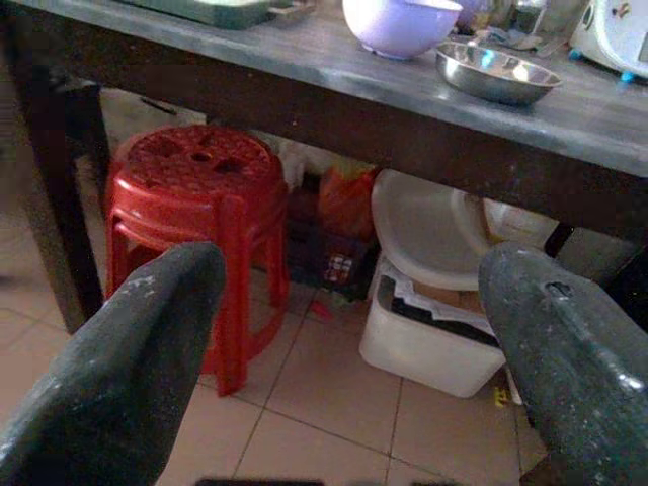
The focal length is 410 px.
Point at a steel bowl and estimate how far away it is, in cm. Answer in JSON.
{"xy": [491, 75], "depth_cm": 37.5}
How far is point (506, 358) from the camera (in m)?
0.089
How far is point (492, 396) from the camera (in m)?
0.984
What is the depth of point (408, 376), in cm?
96.6
